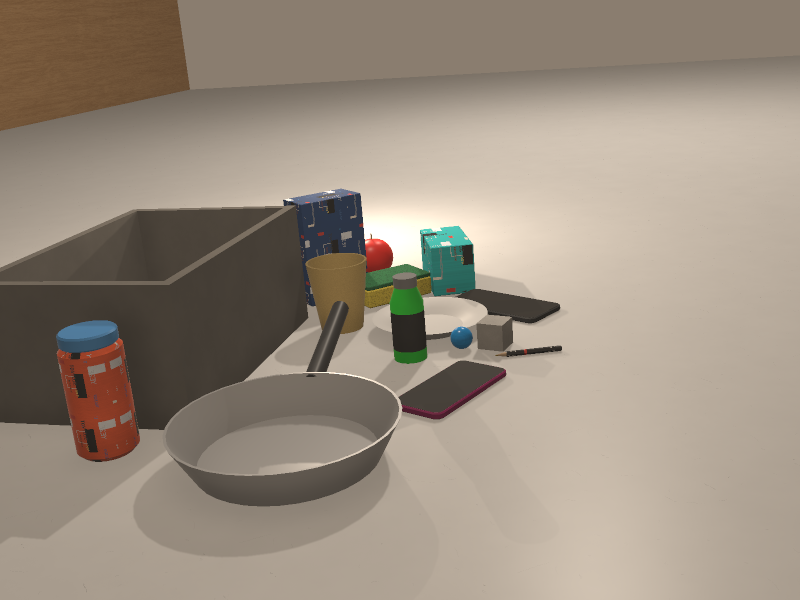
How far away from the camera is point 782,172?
2.112 meters

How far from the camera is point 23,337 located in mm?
1045

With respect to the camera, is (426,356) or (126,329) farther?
(426,356)

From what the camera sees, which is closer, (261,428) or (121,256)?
(261,428)

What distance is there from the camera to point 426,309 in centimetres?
134.2

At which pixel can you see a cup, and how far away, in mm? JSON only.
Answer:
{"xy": [339, 286], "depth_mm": 1266}

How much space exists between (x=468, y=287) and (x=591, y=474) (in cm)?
59.4

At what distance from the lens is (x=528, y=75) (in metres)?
5.121

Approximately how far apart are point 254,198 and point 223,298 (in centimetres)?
123.9

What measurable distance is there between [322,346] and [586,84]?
11.817 ft

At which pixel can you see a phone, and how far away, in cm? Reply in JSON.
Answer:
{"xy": [450, 389], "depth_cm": 106.2}

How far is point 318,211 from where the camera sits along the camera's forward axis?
1.396 metres

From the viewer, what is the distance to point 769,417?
0.952m

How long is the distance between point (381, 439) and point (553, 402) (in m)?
0.244

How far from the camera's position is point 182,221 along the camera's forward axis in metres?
1.363

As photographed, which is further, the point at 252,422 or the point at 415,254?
the point at 415,254

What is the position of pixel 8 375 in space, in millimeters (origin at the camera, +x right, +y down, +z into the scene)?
(-451, 87, 1068)

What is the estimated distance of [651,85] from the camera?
4123 mm

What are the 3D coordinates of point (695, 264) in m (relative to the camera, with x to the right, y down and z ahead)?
(0.472, -0.057, 1.482)
